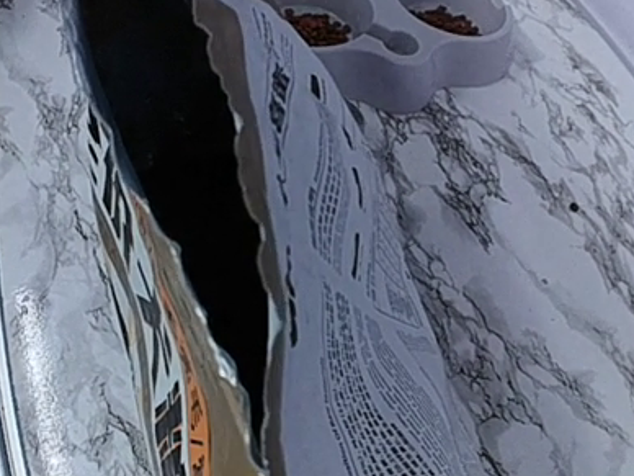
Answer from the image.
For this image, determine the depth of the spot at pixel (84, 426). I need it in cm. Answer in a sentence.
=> The spot at pixel (84, 426) appears at a camera distance of 34.8 centimetres.
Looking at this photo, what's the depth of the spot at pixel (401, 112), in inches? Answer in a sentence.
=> The distance between the lens and the spot at pixel (401, 112) is 20.1 inches.
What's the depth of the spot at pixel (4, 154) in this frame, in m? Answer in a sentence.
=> The distance from the camera to the spot at pixel (4, 154) is 0.446 metres.
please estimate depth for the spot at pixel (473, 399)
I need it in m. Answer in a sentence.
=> In this image, the depth of the spot at pixel (473, 399) is roughly 0.391 metres.
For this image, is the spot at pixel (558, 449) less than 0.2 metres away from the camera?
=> No.
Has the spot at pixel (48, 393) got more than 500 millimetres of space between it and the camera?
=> No.
